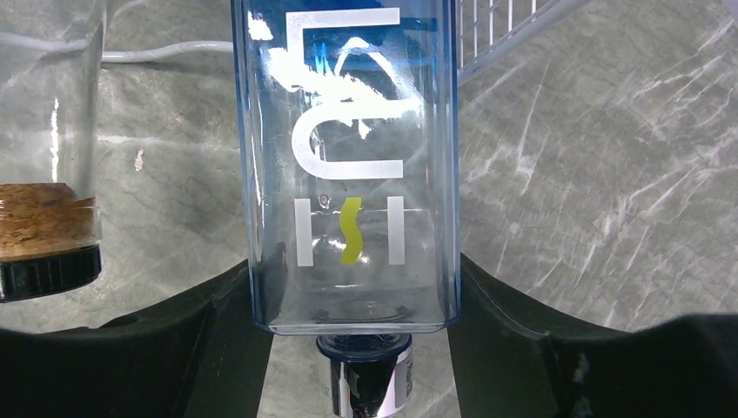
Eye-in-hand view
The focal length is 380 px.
Distance from the claw tips to the square blue-tinted wine bottle near 348,157 is estimated at 5.8 cm.
